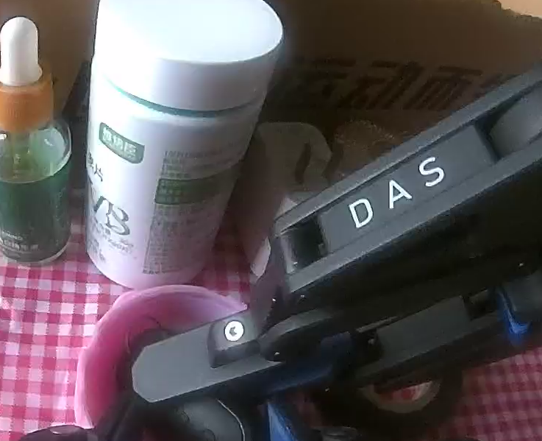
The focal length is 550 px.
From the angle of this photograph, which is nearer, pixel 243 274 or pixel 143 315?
pixel 143 315

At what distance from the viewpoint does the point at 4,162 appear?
153 millimetres

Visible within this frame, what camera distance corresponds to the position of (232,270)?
213 millimetres

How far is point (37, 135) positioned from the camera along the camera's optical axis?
0.502 ft

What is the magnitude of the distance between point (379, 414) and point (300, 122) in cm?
12.3

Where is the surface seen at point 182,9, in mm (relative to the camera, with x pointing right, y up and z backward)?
(-22, 55, -135)

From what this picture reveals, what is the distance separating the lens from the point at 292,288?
103 mm

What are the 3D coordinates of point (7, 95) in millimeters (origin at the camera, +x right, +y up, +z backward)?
(-71, 36, -138)

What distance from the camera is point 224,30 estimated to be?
135mm

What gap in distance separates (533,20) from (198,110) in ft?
0.601

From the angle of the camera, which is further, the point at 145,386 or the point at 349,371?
the point at 349,371

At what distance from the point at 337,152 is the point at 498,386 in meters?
0.122

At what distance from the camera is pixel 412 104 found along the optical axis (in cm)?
25.3

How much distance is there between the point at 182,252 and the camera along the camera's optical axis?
183 mm

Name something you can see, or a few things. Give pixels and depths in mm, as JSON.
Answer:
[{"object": "white pill bottle", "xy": [174, 146], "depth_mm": 142}, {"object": "green dropper bottle", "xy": [23, 175], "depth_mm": 157}, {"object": "pink cup", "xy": [101, 374], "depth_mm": 151}]

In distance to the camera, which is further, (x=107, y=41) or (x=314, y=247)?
(x=107, y=41)

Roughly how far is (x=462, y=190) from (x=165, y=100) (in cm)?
7.5

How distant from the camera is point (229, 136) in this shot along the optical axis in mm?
148
